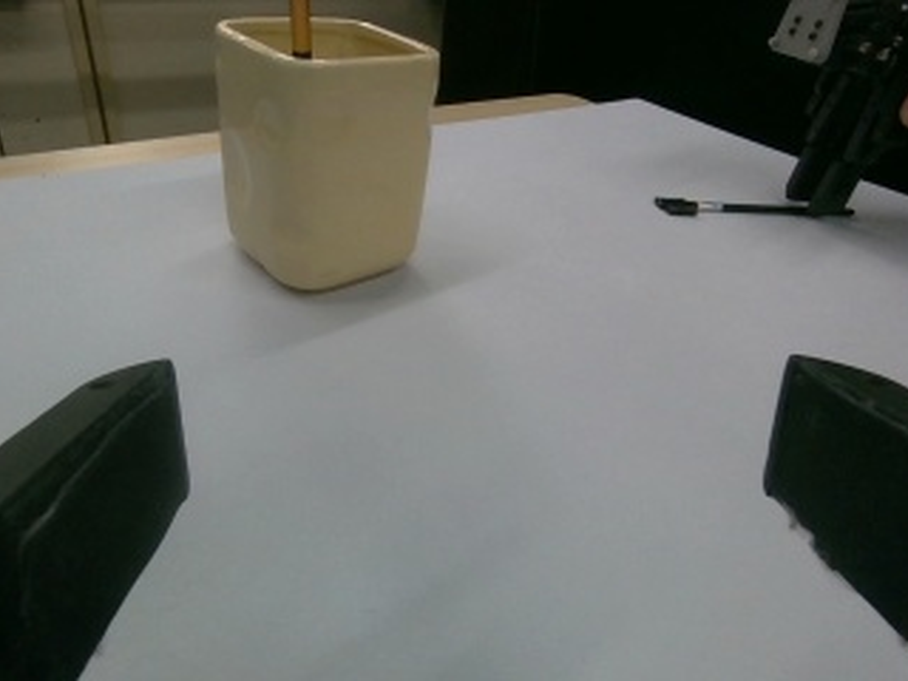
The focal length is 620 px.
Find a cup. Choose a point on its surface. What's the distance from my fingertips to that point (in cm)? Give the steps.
Where the fingertips would meet: pixel (468, 380), depth: about 11.4 cm
Cup: pixel (324, 117), depth: about 24.9 cm
Ahead = object depth - fingertip depth = 24.9 - 11.4 = 13.5 cm
Right of the fingertips: about -4.6 cm
Down from the fingertips: about -9.7 cm
Straight-line distance = sqrt(ahead^2 + right^2 + down^2) = sqrt(13.5^2 + (-4.6)^2 + (-9.7)^2) = 17.2 cm
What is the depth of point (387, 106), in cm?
26.4
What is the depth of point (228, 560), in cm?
18.6
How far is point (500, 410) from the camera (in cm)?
25.3
